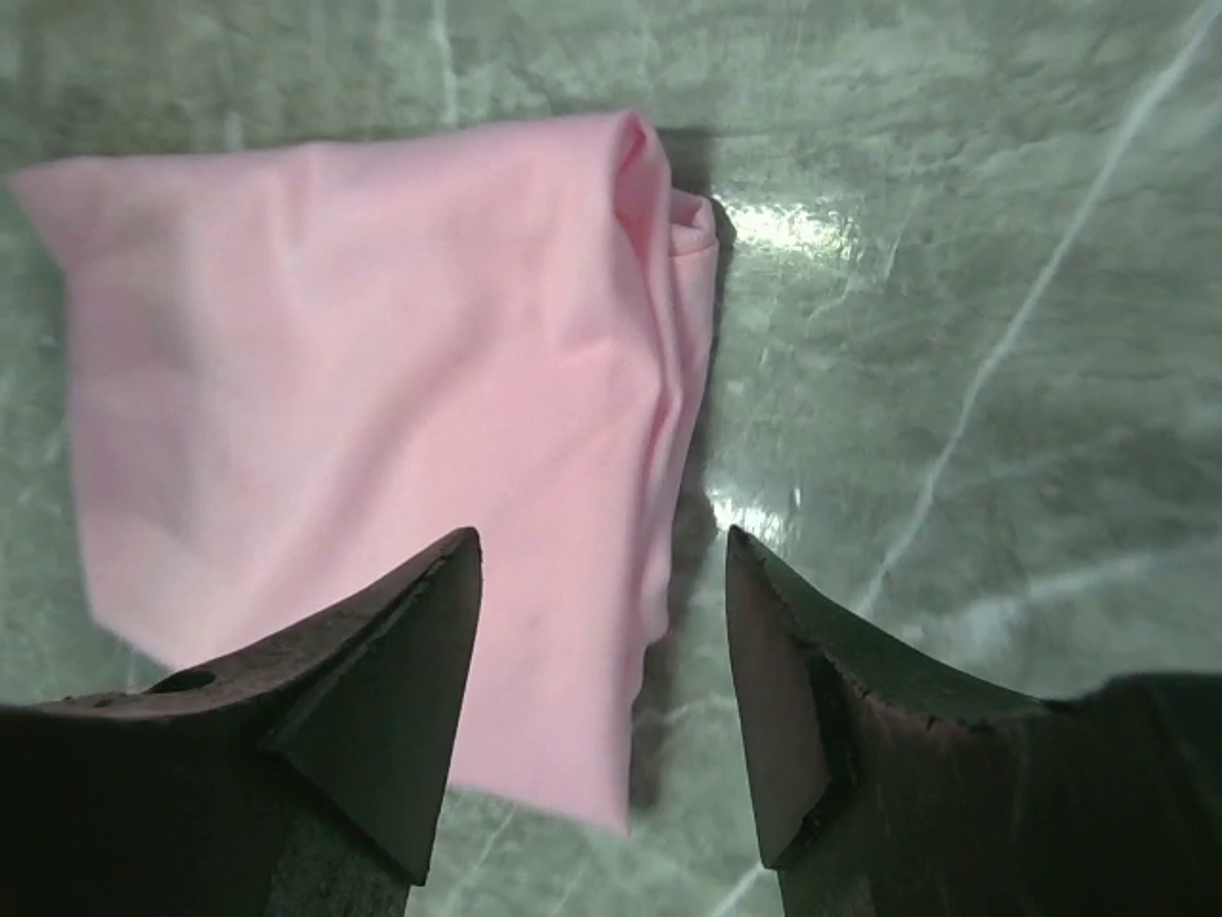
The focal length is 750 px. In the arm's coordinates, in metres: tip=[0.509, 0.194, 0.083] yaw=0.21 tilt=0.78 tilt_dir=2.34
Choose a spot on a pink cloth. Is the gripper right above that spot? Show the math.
Pink cloth: pixel (346, 352)
Where the gripper would land: (725, 469)
Offset right in the image ≈ -0.116 m
Offset up in the image ≈ 0.029 m
Image right, in the arm's axes = (cos(yaw), sin(yaw)) = (cos(0.21), sin(0.21)) = (0.978, 0.208)
Image up, in the arm's axes = (-sin(yaw), cos(yaw)) = (-0.208, 0.978)
Move = offset right × image right + offset up × image up = -0.116 × (0.978, 0.208) + 0.029 × (-0.208, 0.978) = (-0.119, 0.004) m
New position = tip + move = (0.509, 0.194) + (-0.119, 0.004) = (0.390, 0.198) m
Length of the move = √((-0.119)² + 0.004²) = 0.119 m
Lined up (within 0.02 m)? 0.119 ≥ 0.02, so no
